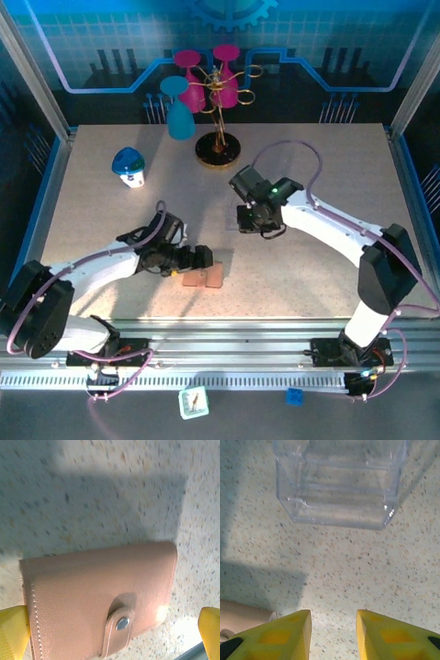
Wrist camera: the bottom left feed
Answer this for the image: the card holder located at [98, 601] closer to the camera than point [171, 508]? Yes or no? yes
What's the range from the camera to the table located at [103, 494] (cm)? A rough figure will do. approximately 12 centimetres
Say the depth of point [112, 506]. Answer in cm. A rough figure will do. approximately 12 centimetres
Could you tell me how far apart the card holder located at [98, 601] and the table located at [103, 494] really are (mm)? approximately 67 millimetres
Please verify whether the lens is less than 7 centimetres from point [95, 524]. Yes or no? no
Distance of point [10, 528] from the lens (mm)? approximately 95 millimetres
